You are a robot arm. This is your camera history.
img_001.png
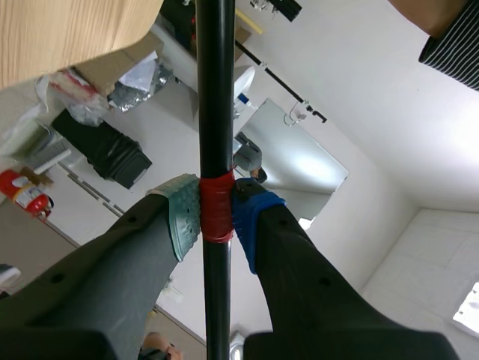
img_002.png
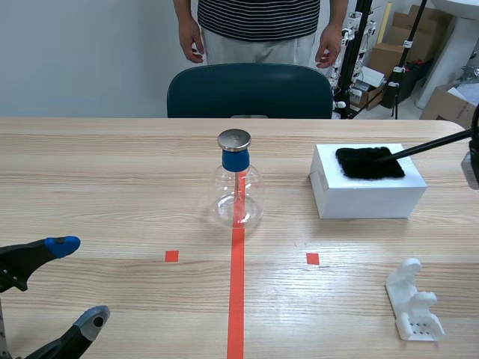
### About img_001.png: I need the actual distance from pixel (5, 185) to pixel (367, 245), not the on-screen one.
8.6 feet

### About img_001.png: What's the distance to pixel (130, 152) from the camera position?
6.2 feet

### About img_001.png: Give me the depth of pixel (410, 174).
7.3 feet

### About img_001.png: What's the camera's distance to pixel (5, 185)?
5.7 feet

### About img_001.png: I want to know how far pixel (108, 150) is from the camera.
6.2 feet

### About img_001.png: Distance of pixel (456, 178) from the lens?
6.2 feet

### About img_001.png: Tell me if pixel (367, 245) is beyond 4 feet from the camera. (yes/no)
yes

